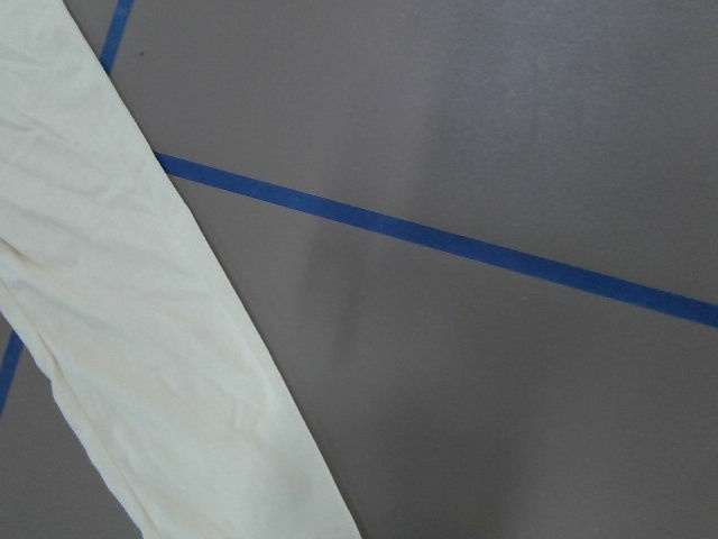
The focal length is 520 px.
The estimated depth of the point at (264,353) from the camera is 27 cm.
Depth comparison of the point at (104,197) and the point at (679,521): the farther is the point at (104,197).
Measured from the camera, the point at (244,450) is 27 cm away.
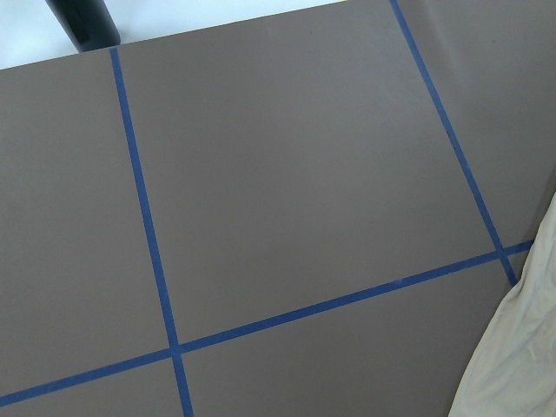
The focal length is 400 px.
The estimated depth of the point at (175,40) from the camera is 55 cm.
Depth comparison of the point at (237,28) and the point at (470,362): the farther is the point at (237,28).
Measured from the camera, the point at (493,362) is 45 cm away.
